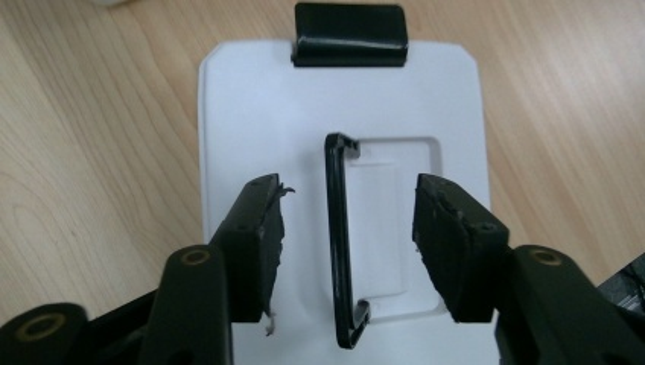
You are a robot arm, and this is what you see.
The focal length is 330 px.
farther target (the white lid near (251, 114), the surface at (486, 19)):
surface at (486, 19)
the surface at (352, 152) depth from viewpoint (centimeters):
19
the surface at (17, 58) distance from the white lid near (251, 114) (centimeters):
14
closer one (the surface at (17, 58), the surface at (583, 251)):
surface at (17, 58)
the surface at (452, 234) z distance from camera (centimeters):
8
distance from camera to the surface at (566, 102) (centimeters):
25
